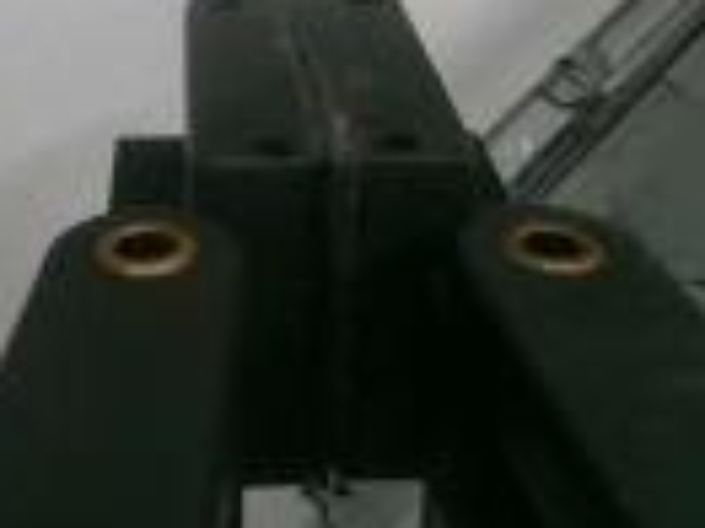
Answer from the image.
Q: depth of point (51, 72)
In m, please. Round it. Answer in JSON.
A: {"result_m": 0.15}
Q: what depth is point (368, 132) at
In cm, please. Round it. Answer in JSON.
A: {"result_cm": 9}
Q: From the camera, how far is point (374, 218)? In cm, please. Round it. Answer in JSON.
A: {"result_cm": 9}
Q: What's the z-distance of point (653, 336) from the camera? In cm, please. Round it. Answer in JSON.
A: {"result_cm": 7}
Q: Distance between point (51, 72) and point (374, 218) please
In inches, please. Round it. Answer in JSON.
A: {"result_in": 3}
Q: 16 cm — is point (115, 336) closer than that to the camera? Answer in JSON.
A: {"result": true}
